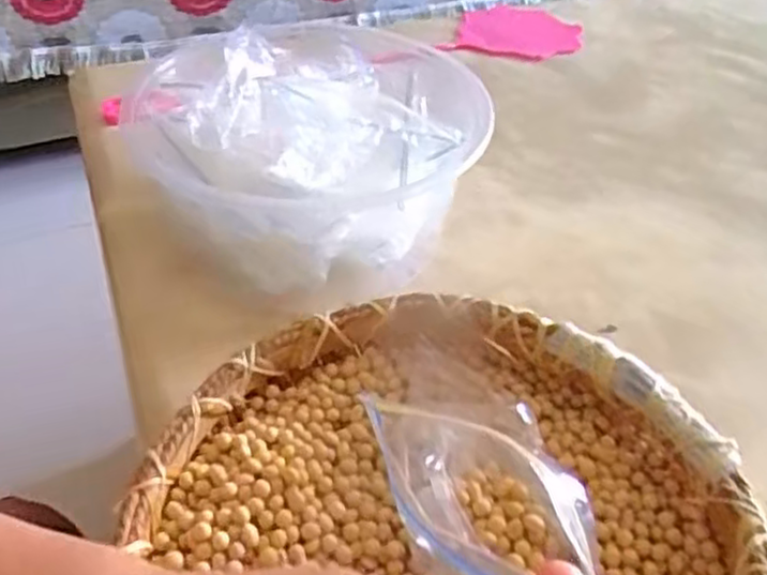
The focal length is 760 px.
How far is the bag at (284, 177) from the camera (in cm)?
51.1
